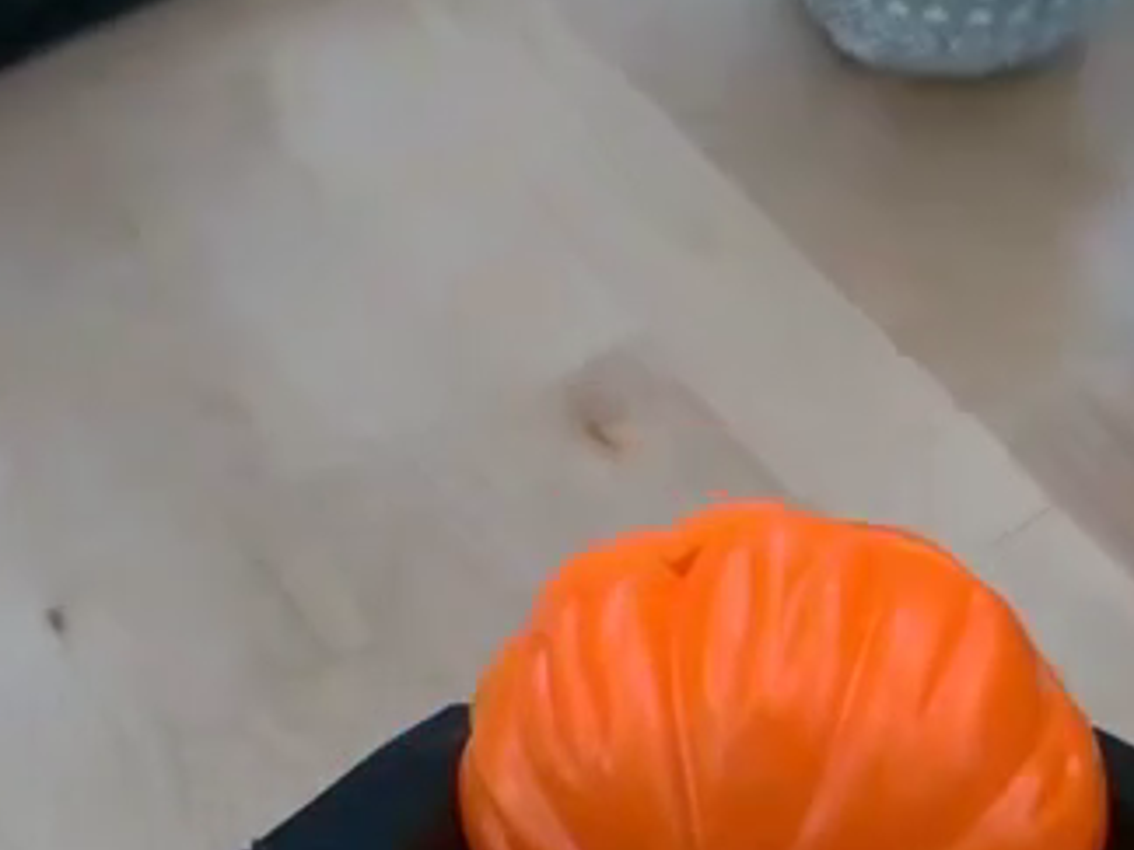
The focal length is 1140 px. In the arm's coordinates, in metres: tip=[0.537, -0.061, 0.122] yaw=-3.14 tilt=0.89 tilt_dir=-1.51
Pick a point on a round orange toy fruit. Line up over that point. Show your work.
Round orange toy fruit: pixel (785, 792)
Spot straight below the gripper: (785, 775)
Error right in the picture ≈ -0.001 m
Error up in the picture ≈ -0.015 m
Picture right, in the arm's axes = (cos(yaw), sin(yaw)) = (cos(-3.14), sin(-3.14)) = (-1.000, -0.002)
Picture up, in the arm's axes = (-sin(yaw), cos(yaw)) = (0.002, -1.000)
Move = error right × picture right + error up × picture up = -0.001 × (-1.000, -0.002) + (-0.015) × (0.002, -1.000) = (0.001, 0.015) m
New position = tip + move = (0.537, -0.061) + (0.001, 0.015) = (0.538, -0.046) m
Distance to move = √(0.001² + 0.015²) = 0.015 m
Lined up before the move (within 0.02 m)? 0.015 < 0.02, so yes
